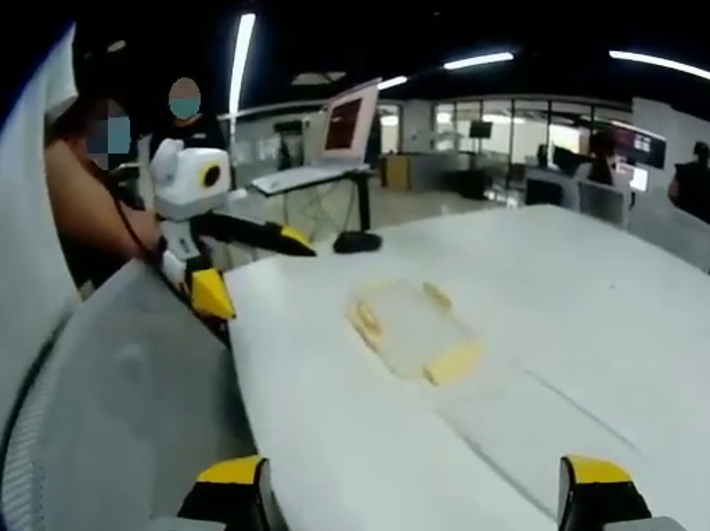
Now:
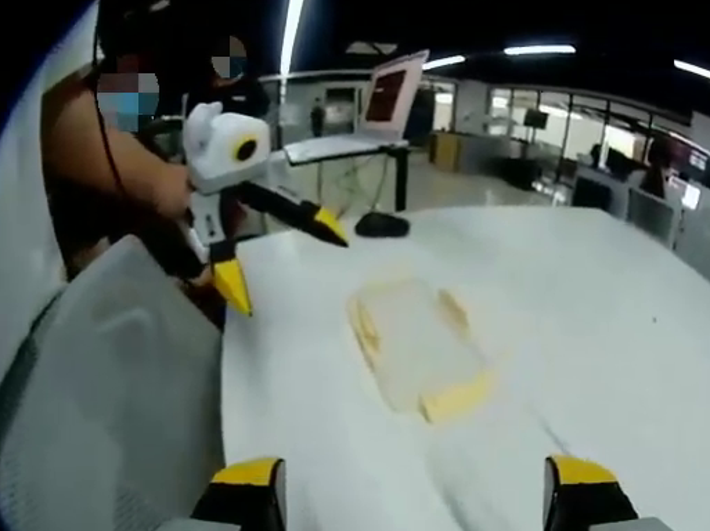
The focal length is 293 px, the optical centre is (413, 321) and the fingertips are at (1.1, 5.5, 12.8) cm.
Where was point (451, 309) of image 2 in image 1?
[435, 296]
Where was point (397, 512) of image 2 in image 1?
[424, 457]
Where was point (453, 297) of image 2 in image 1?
[436, 287]
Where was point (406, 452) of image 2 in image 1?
[420, 410]
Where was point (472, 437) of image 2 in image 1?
[475, 392]
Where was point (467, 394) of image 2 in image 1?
[463, 359]
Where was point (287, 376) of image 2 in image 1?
[300, 367]
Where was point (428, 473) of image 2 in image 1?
[444, 423]
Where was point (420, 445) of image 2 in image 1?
[429, 403]
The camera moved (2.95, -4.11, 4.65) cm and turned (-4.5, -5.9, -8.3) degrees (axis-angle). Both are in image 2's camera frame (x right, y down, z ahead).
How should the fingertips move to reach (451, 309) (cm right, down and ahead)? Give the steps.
Same point in image 1: (435, 296)
Lens distortion: small
Corrected for the turn = (435, 296) rotated by (4.5, 5.9, 8.3) degrees = (471, 278)
Disparity in y = 278 − 309 = -31 px
Pixels from centre = 278 − 321 = -43 px
Depth = (focal length × move down − pixels from centre × move ahead) ÷ disparity = (293 × (-4.11) − (-43) × 4.65) ÷ (-31) = (-1204.23 − (-199.95)) ÷ (-31) = -1004.28 ÷ (-31) = 32.4 cm
Right of the camera = (x − centre x) × depth ÷ focal length = (451 − 413) × 32.4 ÷ 293 = 4.2 cm
Down from the camera = (y − centre y) × depth ÷ focal length = (309 − 321) × 32.4 ÷ 293 = -1.3 cm
Offset = (right, down, depth) − fingertips = (4.2, -1.3, 32.4) − (1.1, 5.5, 12.8) = (3.1, -6.8, 19.6) cm
Is that point where the fingertips would close? no
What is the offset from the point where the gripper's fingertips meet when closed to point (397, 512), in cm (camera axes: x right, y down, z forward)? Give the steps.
Same point in image 1: (424, 457)
Lens distortion: too large to triangulate
Estimated depth ≈ 17.3 cm
Right of the camera ≈ -1.1 cm
Down from the camera ≈ 13.3 cm
Offset = (right, down, depth) − fingertips = (-1.1, 13.3, 17.3) − (1.1, 5.5, 12.8) = (-2.2, 7.8, 4.5) cm
Is that point where the fingertips would close? no
